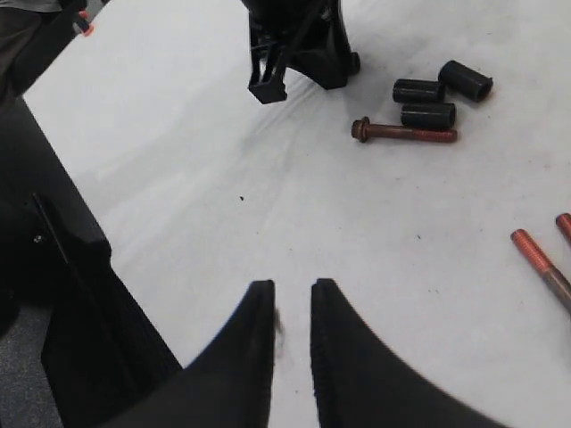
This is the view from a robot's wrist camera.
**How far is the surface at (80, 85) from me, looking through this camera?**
~55.5 centimetres

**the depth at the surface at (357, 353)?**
~8.5 centimetres

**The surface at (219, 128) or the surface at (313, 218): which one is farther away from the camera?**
the surface at (219, 128)

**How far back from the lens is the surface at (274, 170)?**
~36.0 centimetres

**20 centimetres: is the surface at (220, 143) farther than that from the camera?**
yes

